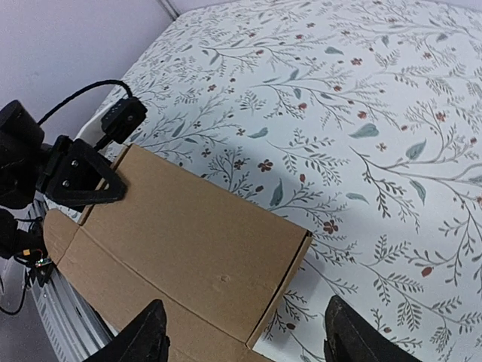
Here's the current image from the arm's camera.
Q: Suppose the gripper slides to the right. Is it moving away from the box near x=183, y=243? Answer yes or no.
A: Yes.
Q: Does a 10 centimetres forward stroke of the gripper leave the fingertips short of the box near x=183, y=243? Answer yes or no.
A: No.
